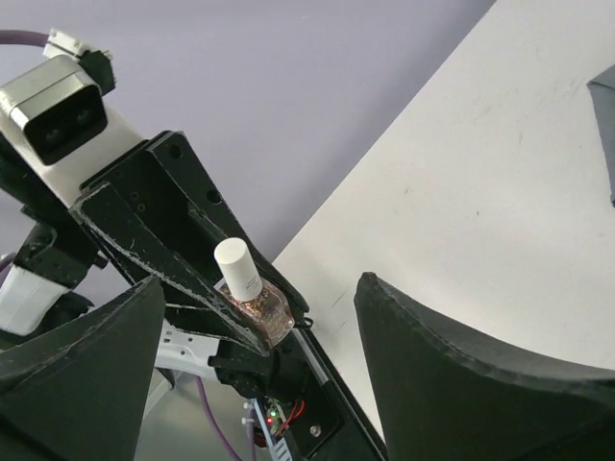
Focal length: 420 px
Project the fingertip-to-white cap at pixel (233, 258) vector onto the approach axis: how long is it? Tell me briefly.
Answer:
The white cap at pixel (233, 258): 0.027 meters.
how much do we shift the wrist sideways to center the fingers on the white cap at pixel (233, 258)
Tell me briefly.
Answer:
Roughly 0.012 meters left.
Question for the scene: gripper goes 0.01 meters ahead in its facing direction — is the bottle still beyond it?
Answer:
Yes.
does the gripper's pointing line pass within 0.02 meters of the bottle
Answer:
No.
